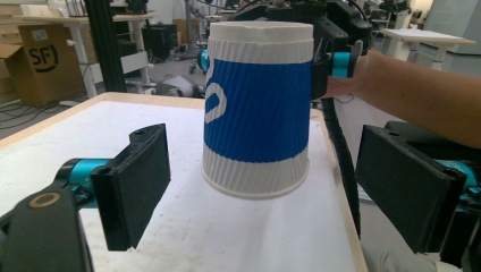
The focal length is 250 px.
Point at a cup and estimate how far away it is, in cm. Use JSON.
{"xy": [258, 92], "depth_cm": 12.2}
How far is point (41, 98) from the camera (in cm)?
209.4
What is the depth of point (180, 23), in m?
4.505
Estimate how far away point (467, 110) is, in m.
0.284
